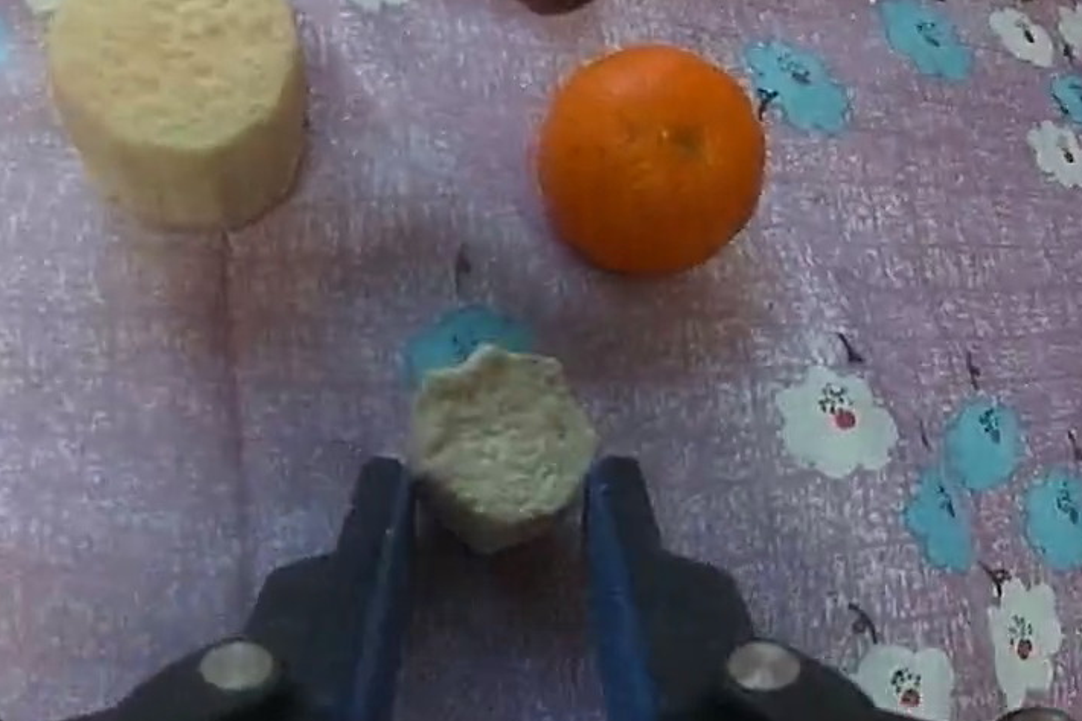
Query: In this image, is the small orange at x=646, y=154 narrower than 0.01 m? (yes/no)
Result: no
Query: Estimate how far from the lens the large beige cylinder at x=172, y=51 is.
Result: Around 12.2 cm.
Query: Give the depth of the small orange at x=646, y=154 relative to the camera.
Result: Its depth is about 13.3 cm.
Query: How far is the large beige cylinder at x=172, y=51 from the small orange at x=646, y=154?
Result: About 6.8 cm apart.
